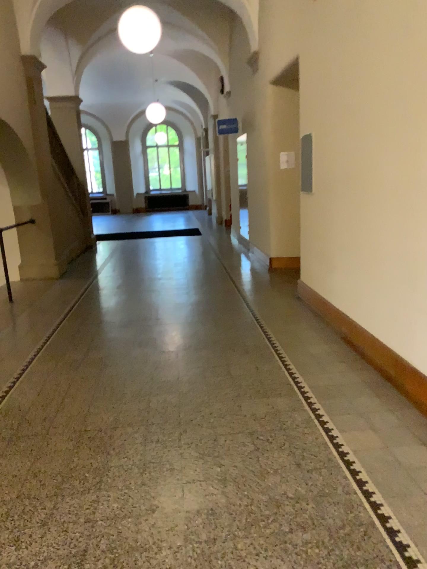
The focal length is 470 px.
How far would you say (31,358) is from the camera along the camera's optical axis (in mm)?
4000

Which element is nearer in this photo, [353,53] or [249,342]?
[353,53]

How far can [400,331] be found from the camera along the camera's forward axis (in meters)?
3.09

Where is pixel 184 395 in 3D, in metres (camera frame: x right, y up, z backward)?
(-0.19, -0.81, -3.22)

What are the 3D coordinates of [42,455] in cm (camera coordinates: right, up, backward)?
(-94, -98, -257)

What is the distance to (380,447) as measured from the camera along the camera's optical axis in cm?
251

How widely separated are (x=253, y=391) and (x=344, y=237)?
5.33ft

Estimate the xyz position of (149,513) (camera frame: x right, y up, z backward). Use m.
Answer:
(-0.28, -1.05, -2.09)

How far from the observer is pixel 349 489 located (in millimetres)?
2178

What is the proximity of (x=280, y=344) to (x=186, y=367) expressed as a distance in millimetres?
875

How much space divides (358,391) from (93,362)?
2.10 m

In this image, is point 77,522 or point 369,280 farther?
point 369,280

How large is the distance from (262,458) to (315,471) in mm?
285

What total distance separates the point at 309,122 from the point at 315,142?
1.29 feet

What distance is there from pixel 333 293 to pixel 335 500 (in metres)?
2.48

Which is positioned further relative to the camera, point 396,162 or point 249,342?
point 249,342

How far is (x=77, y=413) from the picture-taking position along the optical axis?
9.93 feet

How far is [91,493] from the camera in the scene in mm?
2234

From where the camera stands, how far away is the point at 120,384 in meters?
3.44

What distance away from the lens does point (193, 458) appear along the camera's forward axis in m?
2.49

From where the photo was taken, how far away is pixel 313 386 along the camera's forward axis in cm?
322

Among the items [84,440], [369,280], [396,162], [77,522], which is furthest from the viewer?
[369,280]

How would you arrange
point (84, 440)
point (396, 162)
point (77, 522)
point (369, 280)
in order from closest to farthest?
point (77, 522) < point (84, 440) < point (396, 162) < point (369, 280)
